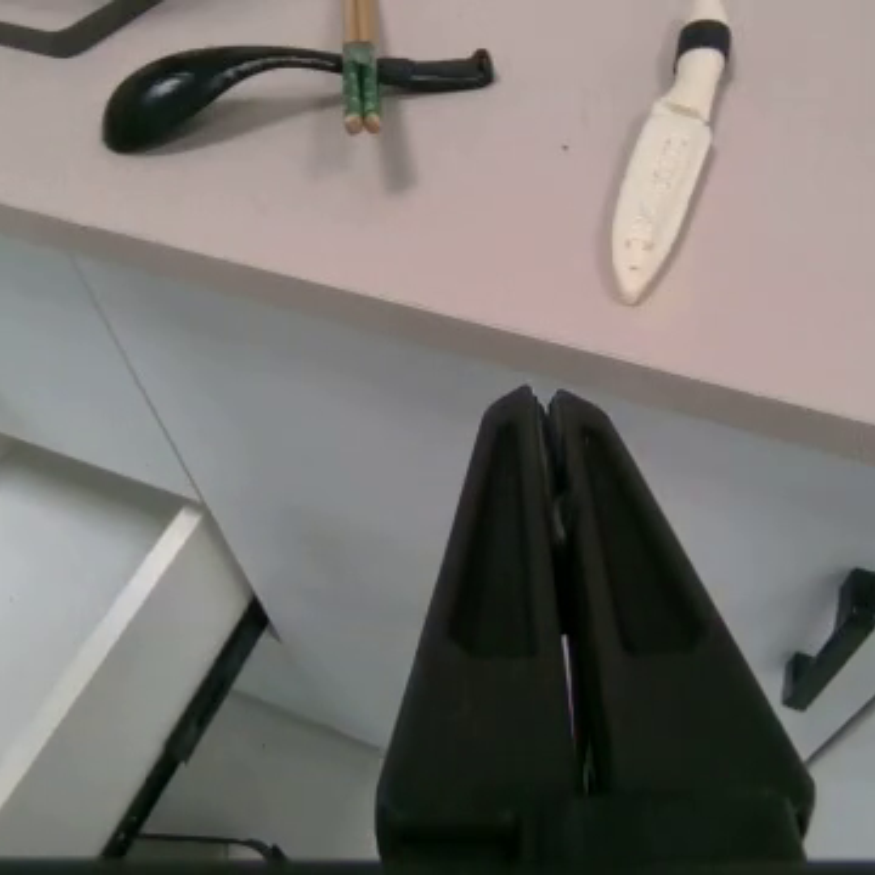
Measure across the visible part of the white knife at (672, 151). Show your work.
Physical span ~ 2.7 cm
Endpoints: (636, 139), (703, 162)
Apparent span = sqrt((703 - 636)**2 + (162 - 139)**2) = 71 px
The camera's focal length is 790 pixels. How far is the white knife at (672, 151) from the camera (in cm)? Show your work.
Depth = focal length * physical span / apparent span = 790 * 2.7 / 71 = 30.0 cm
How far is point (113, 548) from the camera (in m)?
0.646
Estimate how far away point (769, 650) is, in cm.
37.6
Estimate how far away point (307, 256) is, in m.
0.279
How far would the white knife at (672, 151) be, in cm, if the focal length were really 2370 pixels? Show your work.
Depth = focal length * physical span / apparent span = 2370 * 2.7 / 71 = 90.1 cm
